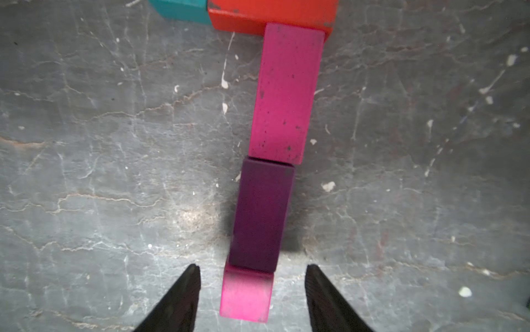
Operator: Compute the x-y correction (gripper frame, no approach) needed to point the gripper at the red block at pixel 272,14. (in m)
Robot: right by 0.007 metres, up by 0.108 metres
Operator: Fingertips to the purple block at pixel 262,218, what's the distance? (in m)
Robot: roughly 0.025 metres
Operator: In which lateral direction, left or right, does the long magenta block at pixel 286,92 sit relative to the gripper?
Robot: right
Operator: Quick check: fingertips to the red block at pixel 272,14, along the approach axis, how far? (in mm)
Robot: roughly 43 millimetres
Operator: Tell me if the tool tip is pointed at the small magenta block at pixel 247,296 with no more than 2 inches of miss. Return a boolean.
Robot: true
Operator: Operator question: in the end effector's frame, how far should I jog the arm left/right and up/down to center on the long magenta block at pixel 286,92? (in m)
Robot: right by 0.014 metres, up by 0.077 metres
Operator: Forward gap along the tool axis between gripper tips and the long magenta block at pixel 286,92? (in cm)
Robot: roughly 3.5 centimetres
